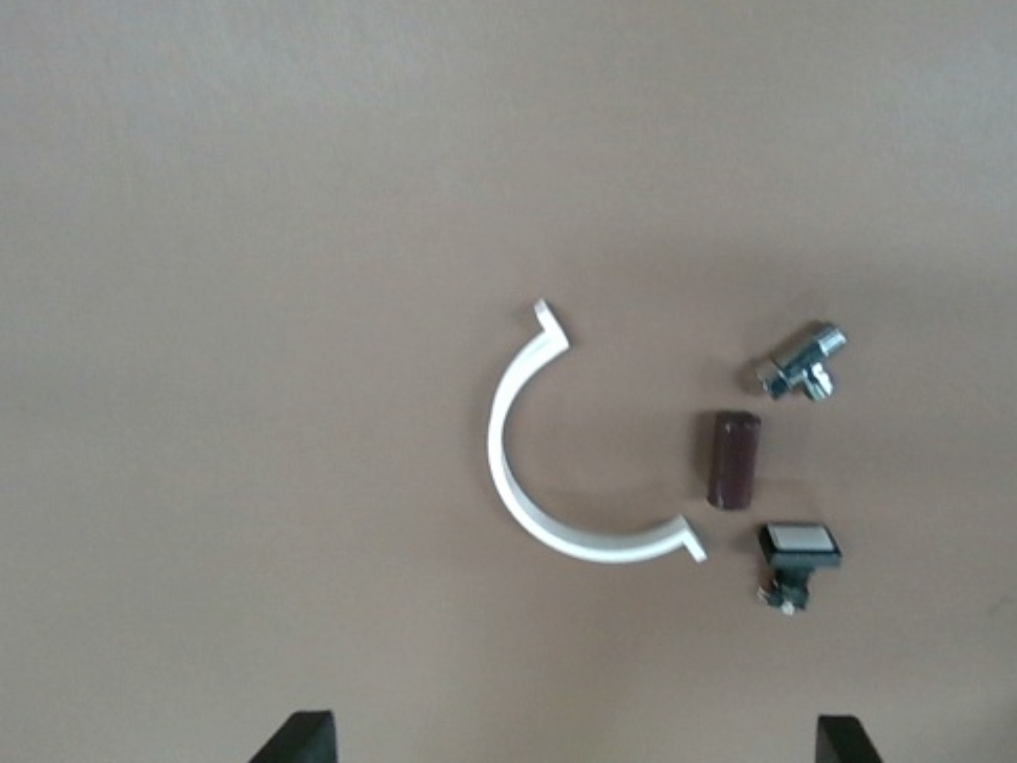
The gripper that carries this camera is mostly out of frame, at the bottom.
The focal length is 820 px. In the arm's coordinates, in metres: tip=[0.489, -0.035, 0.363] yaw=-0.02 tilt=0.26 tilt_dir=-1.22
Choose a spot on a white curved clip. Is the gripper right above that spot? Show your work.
White curved clip: pixel (581, 543)
Where the gripper would land: (552, 362)
Offset right in the image ≈ 0.013 m
Offset up in the image ≈ -0.122 m
Image right, in the arm's axes = (cos(yaw), sin(yaw)) = (cos(-0.02), sin(-0.02)) = (1.000, -0.020)
Image up, in the arm's axes = (-sin(yaw), cos(yaw)) = (0.020, 1.000)
Move = offset right · image right + offset up · image up = 0.013 · (1.000, -0.020) + (-0.122) · (0.020, 1.000) = (0.011, -0.122) m
Goal = tip + move = (0.489, -0.035) + (0.011, -0.122) = (0.500, -0.157) m
Length of the move = √(0.011² + (-0.122)²) = 0.122 m
Lined up (within 0.02 m)? 0.122 ≥ 0.02, so no
